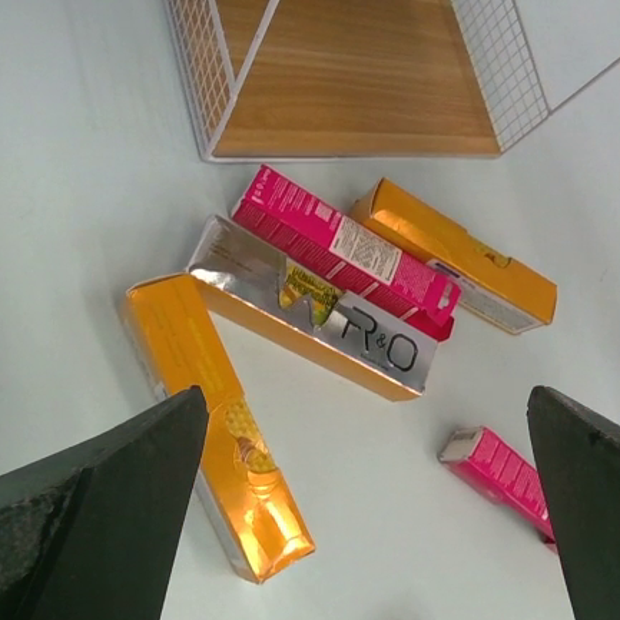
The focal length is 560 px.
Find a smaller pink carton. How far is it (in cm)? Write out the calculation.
Pixel: (476, 454)
Endpoints: (493, 500), (524, 460)
Apparent span = sqrt((524 - 493)^2 + (500 - 460)^2) = 51 px
Actual span: about 3.9 cm
Distance = focal length * actual span / apparent span = 560 * 3.9 / 51 = 42.8 cm
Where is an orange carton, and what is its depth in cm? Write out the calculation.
Pixel: (504, 292)
Endpoints: (358, 201), (552, 321)
Apparent span = sqrt((552 - 358)^2 + (321 - 201)^2) = 228 px
Actual span: about 19.3 cm
Distance = focal length * actual span / apparent span = 560 * 19.3 / 228 = 47.4 cm
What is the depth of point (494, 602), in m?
0.441
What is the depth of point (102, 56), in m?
0.393
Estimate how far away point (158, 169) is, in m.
0.393
